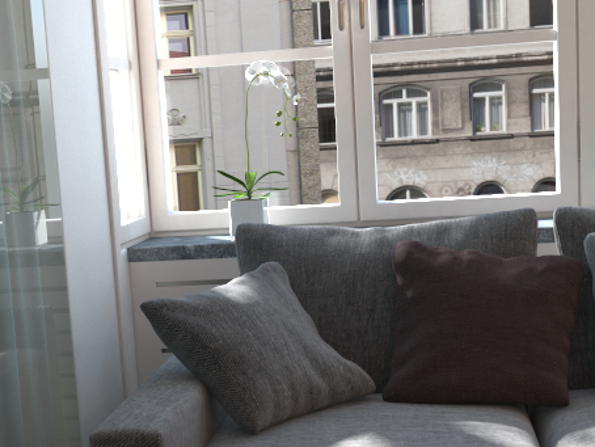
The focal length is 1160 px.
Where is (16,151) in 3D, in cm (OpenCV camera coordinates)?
(-63, -16, 260)

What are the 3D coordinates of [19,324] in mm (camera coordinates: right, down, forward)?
(-619, 223, 2539)

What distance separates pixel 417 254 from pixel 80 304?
89cm

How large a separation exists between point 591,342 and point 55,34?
5.18ft

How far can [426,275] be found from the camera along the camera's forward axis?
3018 mm

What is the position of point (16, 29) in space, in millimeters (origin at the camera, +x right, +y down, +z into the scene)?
(-640, -440, 2651)

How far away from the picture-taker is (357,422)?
2720 millimetres

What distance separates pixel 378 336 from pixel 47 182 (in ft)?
3.09

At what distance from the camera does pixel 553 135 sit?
57.0 meters

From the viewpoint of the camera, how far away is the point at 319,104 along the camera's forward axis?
61183mm

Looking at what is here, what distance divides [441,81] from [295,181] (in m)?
8.83

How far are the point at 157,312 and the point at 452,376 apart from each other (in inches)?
29.3

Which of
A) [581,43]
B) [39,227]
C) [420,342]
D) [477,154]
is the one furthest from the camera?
[477,154]

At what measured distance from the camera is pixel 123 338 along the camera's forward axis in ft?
11.1

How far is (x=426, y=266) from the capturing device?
3029mm

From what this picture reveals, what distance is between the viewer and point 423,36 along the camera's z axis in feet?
194

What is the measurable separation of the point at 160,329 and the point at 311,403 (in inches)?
16.1

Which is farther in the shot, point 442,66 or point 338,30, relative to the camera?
point 442,66

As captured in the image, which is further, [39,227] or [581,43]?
[581,43]

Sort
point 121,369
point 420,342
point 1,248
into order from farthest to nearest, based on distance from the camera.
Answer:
point 121,369 > point 420,342 > point 1,248

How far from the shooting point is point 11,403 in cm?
246

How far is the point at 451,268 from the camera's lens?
9.89 ft
